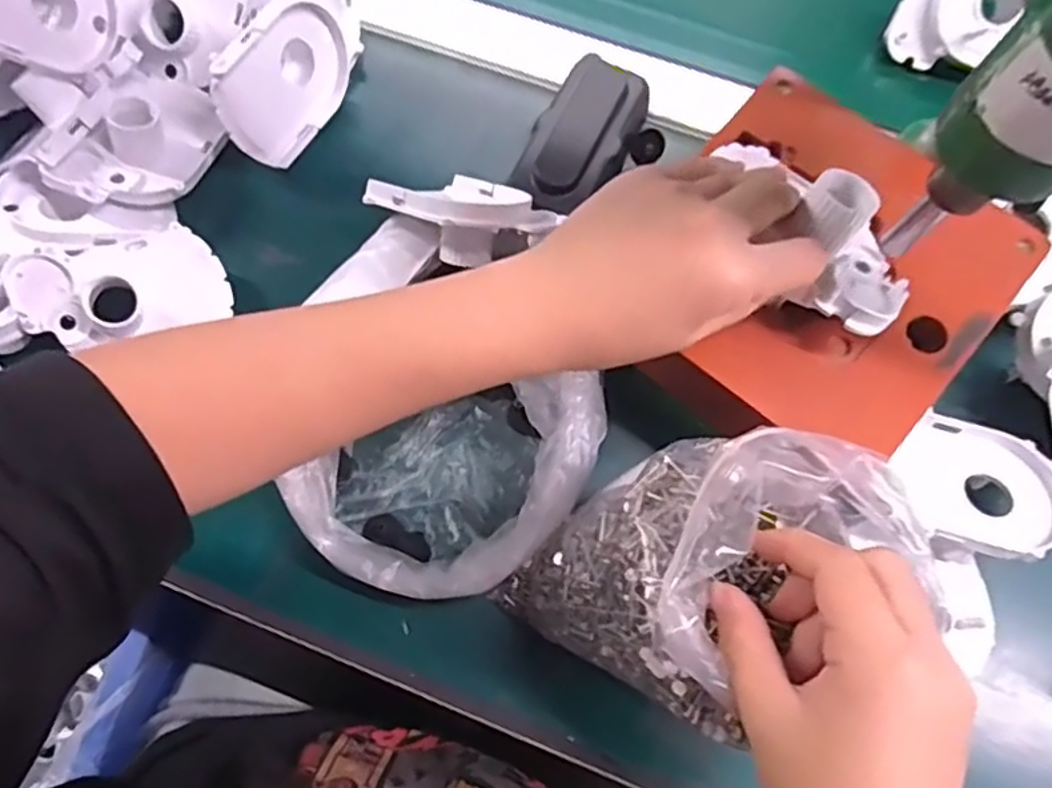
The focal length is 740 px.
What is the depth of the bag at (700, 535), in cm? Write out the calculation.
Edge pixels: (572, 653), (885, 462)
True span ≈ 15.0 cm
Span in the image = √((885 − 572)² + (653 − 462)²) = 367 px
Depth = focal length × true span ÷ span in the image = 740 × 15.0 ÷ 367 = 30.2 cm
